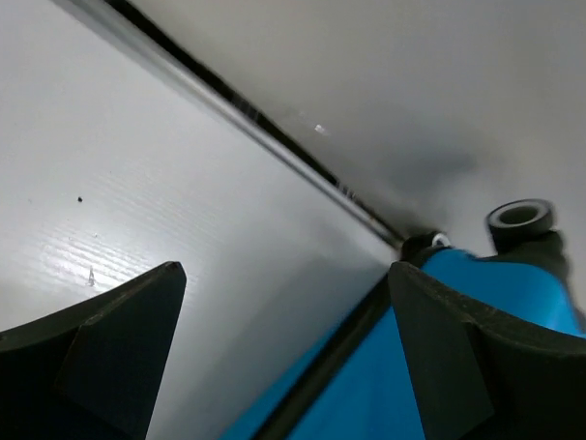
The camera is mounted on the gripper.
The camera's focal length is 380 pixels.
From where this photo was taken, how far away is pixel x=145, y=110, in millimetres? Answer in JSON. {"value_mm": 283}
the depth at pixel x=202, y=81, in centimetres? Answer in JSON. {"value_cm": 31}
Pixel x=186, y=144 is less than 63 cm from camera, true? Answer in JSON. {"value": true}
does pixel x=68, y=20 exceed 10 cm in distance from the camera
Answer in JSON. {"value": true}
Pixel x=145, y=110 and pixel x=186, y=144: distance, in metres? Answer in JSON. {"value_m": 0.04}
